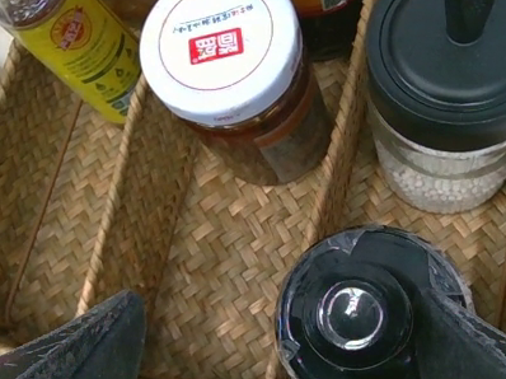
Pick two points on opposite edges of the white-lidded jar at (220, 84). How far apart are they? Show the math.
True size ≈ 5.4 cm
Opposite edges: (164, 103), (304, 56)
Size in pixels = √((304 - 164)² + (103 - 56)²) = 148 px
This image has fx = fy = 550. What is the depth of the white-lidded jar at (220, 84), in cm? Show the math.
Depth = focal length · true size / size in pixels = 550 · 5.4 / 148 = 20.1 cm
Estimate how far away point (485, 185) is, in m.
0.23
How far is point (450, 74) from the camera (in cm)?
16.7
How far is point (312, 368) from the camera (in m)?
0.15
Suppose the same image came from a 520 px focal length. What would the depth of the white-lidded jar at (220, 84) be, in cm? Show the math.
Depth = focal length · true size / size in pixels = 520 · 5.4 / 148 = 19.0 cm
